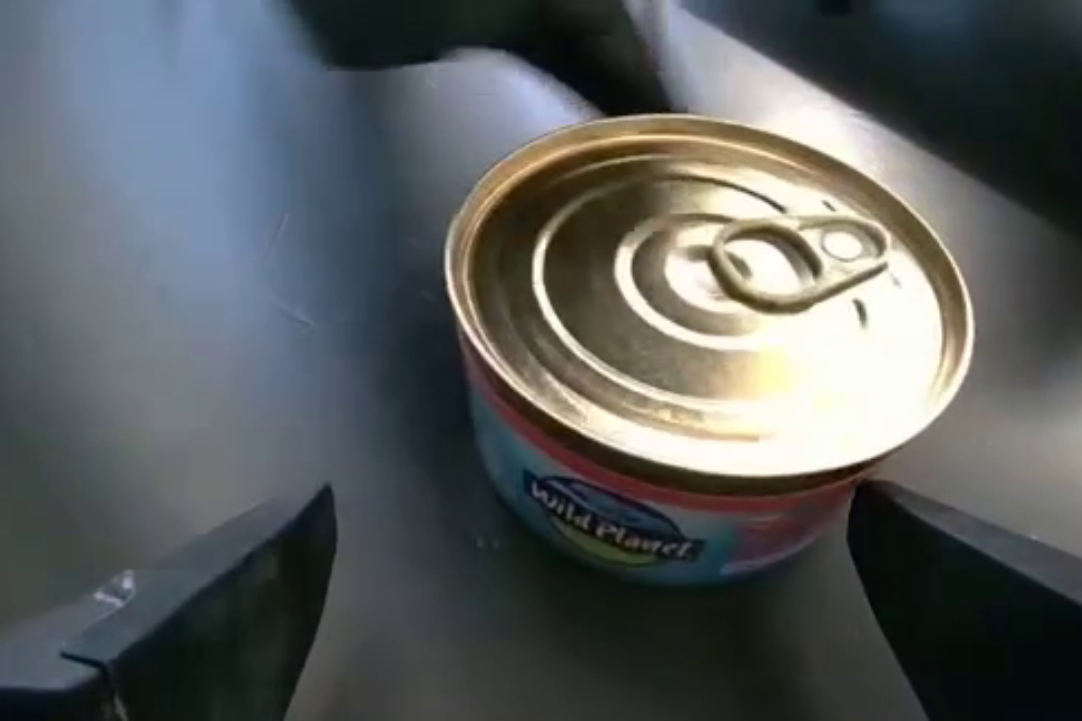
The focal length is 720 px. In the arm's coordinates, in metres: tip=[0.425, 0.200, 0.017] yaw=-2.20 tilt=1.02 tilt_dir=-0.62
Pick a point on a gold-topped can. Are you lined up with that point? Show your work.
Gold-topped can: at (713, 334)
Going straight down, the gripper lands at: (613, 524)
Offset right in the picture ≈ 0.014 m
Offset up in the picture ≈ 0.021 m
Picture right, in the arm's axes = (cos(yaw), sin(yaw)) = (cos(-2.20), sin(-2.20)) = (-0.589, -0.808)
Picture up, in the arm's axes = (-sin(yaw), cos(yaw)) = (0.808, -0.589)
Move = offset right × picture right + offset up × picture up = 0.014 × (-0.589, -0.808) + 0.021 × (0.808, -0.589) = (0.009, -0.024) m
Goal = tip + move = (0.425, 0.200) + (0.009, -0.024) = (0.434, 0.176) m
Length of the move = √(0.009² + (-0.024)²) = 0.026 m
Lined up (within 0.02 m)? 0.026 ≥ 0.02, so no
